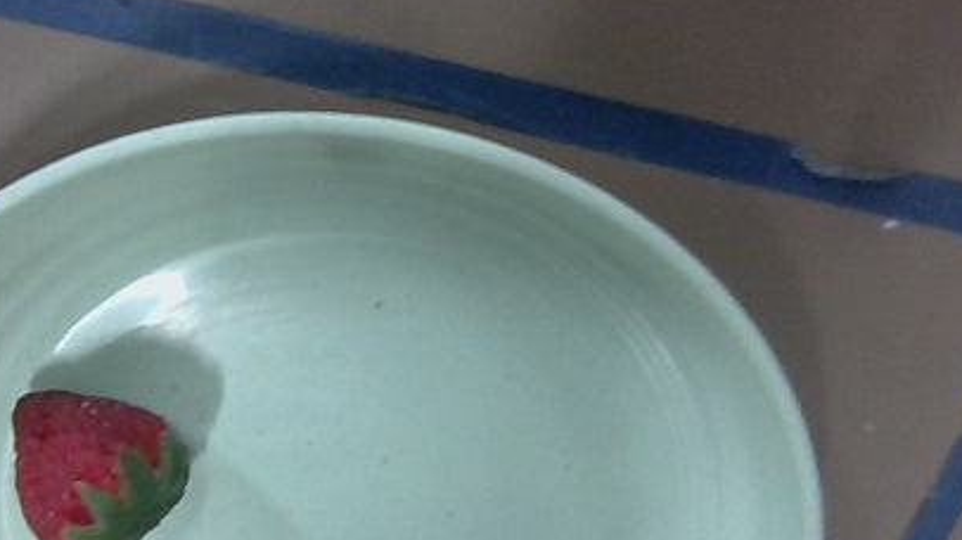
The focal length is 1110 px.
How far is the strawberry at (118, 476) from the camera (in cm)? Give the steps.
Physical size: about 3.1 cm
Opposite edges: (15, 476), (186, 476)
Size in pixels = 186 - 15 = 171 px
Distance = focal length * physical size / size in pixels = 1110 * 3.1 / 171 = 20.1 cm
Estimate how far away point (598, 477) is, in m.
0.23
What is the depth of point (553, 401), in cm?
22.0
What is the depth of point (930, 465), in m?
0.23
